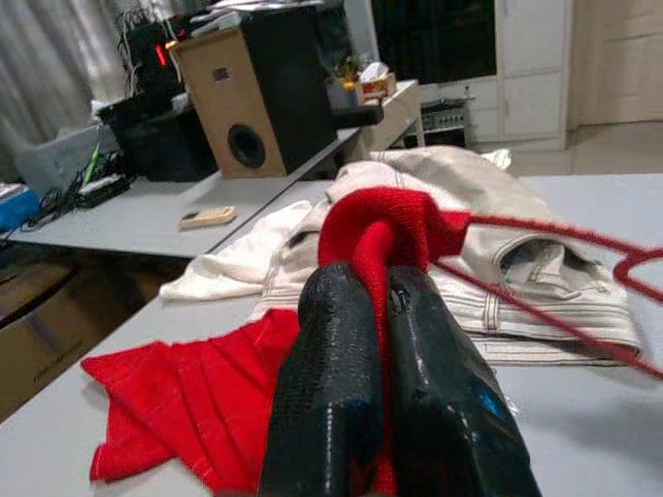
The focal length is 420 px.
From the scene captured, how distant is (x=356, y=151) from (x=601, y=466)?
0.992m

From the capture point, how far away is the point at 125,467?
0.373 meters

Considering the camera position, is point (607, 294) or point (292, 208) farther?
point (292, 208)

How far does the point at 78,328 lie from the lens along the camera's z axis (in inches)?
42.45

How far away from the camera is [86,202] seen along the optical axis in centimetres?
107.9

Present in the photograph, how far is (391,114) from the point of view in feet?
4.265

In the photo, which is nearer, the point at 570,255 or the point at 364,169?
the point at 570,255

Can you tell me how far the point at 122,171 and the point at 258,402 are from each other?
101.5 centimetres

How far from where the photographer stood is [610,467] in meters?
0.300

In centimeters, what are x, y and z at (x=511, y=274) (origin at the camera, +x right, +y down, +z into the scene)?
(18.3, 2.9, 43.6)

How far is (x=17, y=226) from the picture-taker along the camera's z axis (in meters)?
1.077

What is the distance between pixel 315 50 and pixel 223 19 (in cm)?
21.9

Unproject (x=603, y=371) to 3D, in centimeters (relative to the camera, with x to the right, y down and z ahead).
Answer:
(23.5, 11.0, 36.6)

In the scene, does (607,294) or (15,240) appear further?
(15,240)

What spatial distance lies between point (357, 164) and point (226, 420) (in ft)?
1.174

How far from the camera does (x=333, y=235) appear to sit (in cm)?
10.2

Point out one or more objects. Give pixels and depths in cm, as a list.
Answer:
- red garment (393, 229): 9.4 cm

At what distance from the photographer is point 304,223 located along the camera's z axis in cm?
51.5
